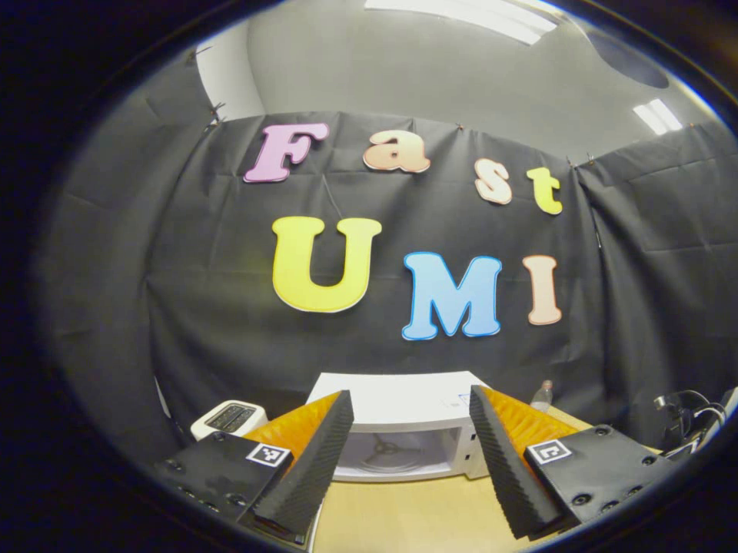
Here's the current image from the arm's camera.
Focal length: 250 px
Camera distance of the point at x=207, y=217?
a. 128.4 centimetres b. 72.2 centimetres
b
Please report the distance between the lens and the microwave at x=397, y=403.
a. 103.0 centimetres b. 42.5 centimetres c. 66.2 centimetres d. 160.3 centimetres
b
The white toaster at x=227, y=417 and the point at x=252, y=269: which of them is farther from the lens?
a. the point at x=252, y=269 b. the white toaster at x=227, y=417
a
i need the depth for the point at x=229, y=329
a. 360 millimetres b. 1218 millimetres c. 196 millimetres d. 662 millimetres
d
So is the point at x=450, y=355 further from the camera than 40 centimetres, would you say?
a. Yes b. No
a
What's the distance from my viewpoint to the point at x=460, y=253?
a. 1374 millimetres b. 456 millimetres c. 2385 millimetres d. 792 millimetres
d
